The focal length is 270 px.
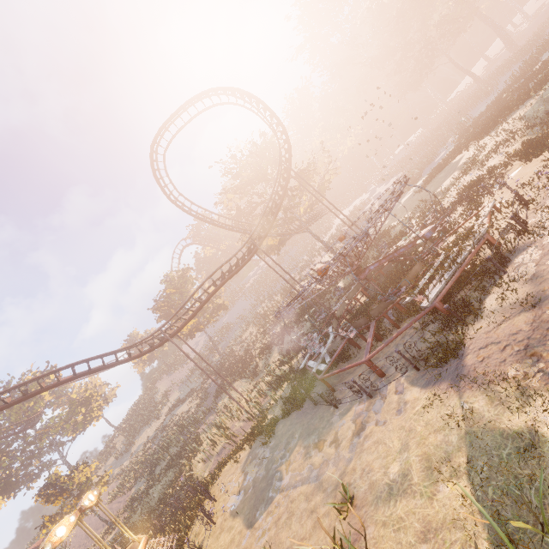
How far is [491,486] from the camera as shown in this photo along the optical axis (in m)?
4.60

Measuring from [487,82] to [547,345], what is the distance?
62.1 m

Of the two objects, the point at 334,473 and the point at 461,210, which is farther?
the point at 461,210

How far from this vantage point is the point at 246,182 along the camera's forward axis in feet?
111

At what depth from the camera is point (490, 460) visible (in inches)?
193

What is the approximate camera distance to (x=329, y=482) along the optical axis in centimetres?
816

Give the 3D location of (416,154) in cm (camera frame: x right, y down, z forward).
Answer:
(2529, -2132, 4891)

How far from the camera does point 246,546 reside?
9.11 meters

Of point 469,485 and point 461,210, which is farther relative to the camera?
point 461,210

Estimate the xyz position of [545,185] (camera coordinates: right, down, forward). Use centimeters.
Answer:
(1007, -330, 1021)

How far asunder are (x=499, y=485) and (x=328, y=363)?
857 cm

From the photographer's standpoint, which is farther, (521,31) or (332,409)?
(521,31)

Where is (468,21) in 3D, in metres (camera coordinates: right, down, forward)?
(34.62, -45.16, 48.91)

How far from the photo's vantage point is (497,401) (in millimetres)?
5633

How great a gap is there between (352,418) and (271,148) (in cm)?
3388

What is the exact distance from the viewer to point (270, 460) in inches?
492

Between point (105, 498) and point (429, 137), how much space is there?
74251 millimetres

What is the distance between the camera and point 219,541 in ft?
35.3

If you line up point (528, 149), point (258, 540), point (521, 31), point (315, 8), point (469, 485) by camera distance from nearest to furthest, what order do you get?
point (469, 485) < point (258, 540) < point (528, 149) < point (315, 8) < point (521, 31)

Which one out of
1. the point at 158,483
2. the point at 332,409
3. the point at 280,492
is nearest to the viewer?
the point at 280,492

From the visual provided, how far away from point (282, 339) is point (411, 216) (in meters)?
17.0

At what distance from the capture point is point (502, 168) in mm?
15398

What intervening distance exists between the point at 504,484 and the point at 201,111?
32.0m
